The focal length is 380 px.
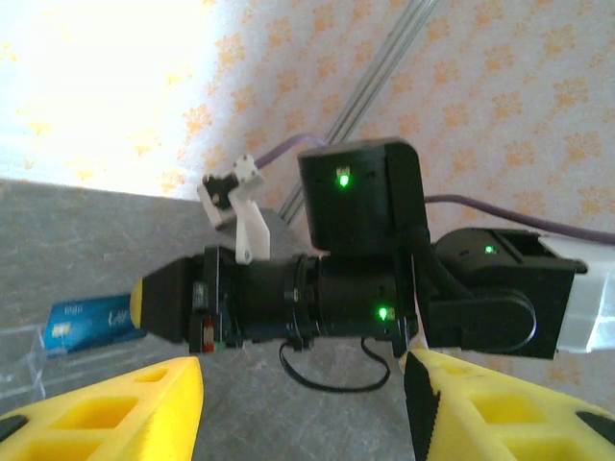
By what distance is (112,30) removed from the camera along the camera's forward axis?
480 mm

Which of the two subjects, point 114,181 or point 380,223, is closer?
point 380,223

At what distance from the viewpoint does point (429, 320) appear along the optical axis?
0.21m

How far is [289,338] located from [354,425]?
30.9 centimetres

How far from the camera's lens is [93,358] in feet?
1.20

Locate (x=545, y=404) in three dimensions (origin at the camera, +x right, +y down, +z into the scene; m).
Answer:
(0.041, 0.029, 0.063)

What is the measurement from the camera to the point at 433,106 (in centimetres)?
76.8

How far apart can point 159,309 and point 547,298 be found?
0.23 metres

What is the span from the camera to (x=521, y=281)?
0.656 ft

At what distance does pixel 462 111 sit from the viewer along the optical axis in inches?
28.95

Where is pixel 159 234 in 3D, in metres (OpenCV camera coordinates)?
(-0.225, 0.005, 0.591)

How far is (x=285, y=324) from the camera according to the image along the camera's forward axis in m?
0.24

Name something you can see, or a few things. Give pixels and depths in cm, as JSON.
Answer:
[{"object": "card", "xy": [86, 323], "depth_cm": 27.9}]

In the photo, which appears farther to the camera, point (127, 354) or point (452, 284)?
point (127, 354)

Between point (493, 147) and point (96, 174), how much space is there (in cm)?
69.1

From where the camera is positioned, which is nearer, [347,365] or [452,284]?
[452,284]

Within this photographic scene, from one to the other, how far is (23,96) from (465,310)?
0.55 meters

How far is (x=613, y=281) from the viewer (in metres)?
0.20
